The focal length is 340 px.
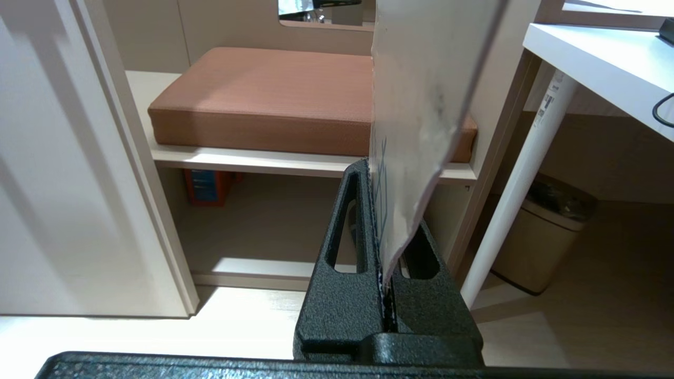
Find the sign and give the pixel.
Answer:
(422, 79)

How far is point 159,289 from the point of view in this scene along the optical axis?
31.35 inches

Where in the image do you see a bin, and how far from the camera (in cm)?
[536, 232], 88.5 cm

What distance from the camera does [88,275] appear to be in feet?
2.50

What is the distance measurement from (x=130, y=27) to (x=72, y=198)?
628 millimetres

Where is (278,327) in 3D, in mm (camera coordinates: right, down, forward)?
(-153, 350, 868)

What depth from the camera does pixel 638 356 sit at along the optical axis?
87.8 cm

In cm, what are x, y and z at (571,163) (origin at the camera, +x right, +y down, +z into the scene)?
(88.6, -10.3, 128.3)

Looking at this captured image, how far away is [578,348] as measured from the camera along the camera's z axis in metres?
0.88

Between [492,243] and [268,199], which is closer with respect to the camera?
[492,243]

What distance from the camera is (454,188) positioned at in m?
0.81

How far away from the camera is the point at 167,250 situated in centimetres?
72.4

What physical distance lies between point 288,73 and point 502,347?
2.907ft

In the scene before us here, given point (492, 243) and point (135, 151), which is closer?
point (135, 151)

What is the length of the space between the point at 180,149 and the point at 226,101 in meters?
0.14

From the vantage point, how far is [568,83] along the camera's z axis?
498 millimetres

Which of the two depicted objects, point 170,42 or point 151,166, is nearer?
point 151,166

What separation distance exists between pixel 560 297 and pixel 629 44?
31.39 inches

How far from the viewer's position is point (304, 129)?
2.312 ft
